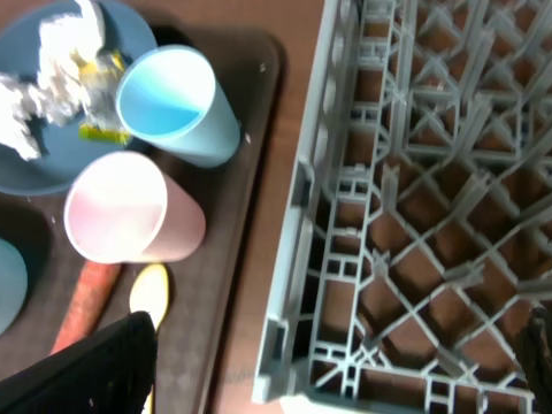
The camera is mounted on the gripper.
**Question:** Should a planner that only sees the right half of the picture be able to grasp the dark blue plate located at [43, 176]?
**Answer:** No.

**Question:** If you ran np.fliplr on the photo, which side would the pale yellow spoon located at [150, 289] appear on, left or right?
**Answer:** Right.

